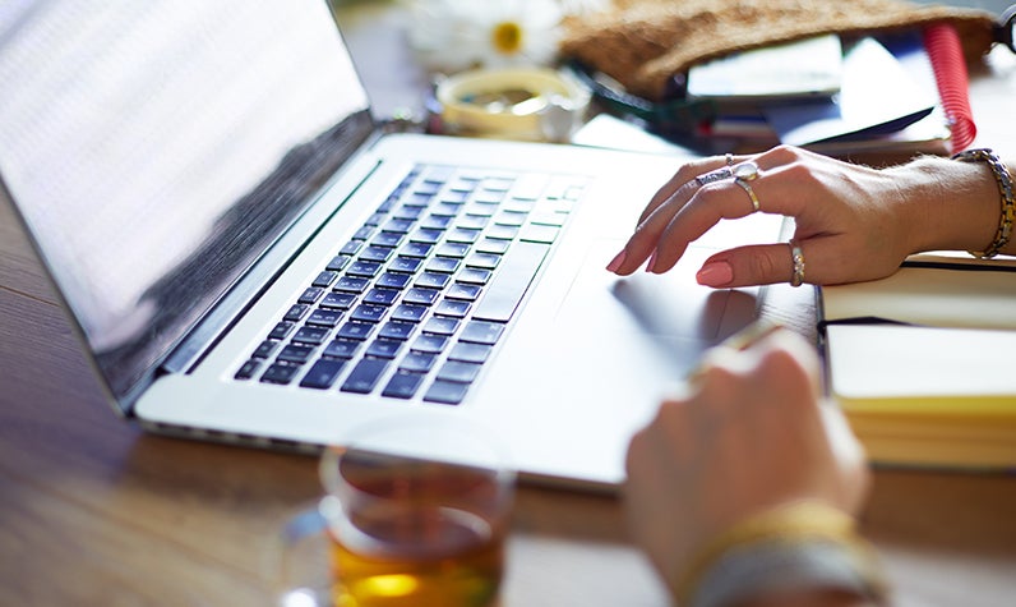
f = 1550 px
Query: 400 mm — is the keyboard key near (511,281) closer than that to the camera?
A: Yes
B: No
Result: B
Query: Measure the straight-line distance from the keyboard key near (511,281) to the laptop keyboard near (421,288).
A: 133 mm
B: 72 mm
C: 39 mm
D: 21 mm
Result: C
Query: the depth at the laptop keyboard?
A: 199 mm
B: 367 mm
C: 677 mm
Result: C
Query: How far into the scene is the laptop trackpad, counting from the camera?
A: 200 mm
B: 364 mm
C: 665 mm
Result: C
